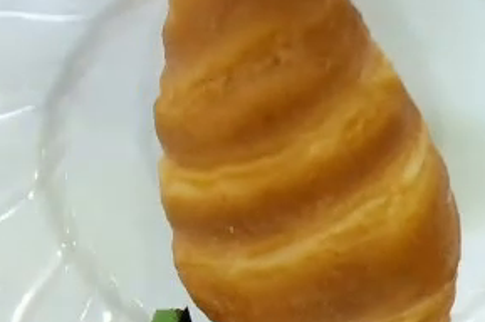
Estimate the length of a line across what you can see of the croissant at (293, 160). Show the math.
Real span ≈ 6.2 cm
Edge pixels: (160, 170), (436, 150)
Span in pixels = √((436 − 160)² + (170 − 150)²) = 277 px
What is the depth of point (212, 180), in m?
0.123
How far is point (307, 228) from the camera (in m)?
0.120
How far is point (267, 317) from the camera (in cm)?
12.8
